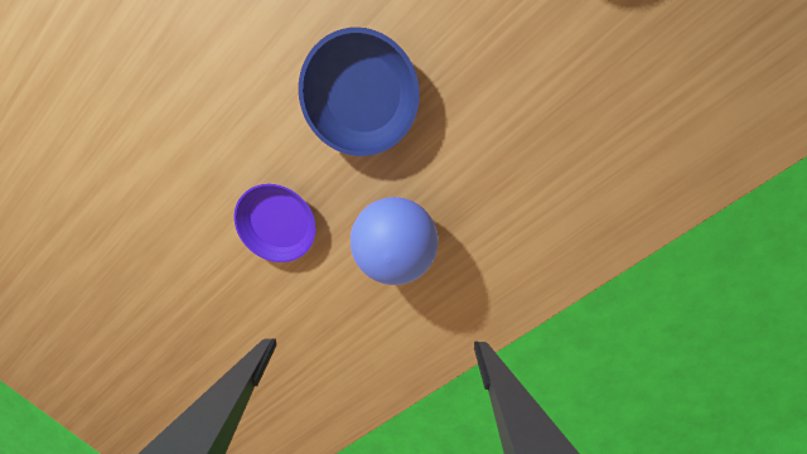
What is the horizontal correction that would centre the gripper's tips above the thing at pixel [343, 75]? 10.6 cm
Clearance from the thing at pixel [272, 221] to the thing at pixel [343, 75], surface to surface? 5.1 cm
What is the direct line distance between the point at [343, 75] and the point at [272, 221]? 13.5 cm
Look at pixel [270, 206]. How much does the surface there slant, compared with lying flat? 0 degrees
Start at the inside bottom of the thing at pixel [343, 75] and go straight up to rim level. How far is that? 1.6 cm
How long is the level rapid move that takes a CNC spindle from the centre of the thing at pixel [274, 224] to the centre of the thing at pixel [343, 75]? 12.8 cm
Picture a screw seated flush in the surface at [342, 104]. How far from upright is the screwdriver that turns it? 0 degrees
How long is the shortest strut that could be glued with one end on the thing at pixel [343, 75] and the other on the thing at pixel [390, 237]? 3.3 cm
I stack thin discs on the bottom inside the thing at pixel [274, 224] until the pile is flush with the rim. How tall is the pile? 1.0 cm
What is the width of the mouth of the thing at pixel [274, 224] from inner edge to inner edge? 6.6 cm
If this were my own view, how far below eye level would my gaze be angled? 68 degrees
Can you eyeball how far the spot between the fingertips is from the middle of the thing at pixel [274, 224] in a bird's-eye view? 10.9 cm
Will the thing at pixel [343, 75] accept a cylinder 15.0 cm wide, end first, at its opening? no
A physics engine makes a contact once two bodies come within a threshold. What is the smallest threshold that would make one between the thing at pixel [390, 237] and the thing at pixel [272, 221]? 3.7 cm
